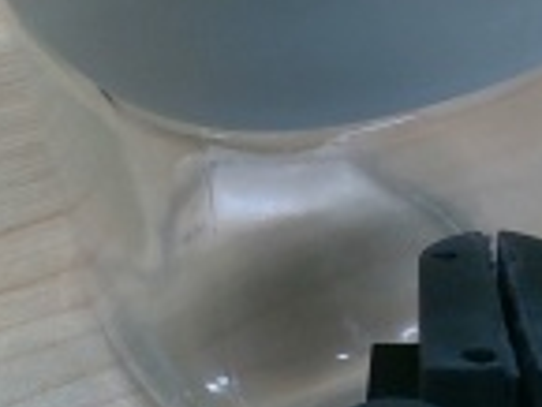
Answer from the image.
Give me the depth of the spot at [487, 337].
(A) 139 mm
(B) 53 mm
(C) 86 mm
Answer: C
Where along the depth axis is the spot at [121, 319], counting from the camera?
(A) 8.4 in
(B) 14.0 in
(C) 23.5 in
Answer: A
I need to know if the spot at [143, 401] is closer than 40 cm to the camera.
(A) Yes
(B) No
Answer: A
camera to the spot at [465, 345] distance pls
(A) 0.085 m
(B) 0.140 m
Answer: A
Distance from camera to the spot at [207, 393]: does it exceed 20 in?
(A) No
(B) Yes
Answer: A
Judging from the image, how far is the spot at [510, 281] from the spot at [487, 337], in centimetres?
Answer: 1.8 cm.
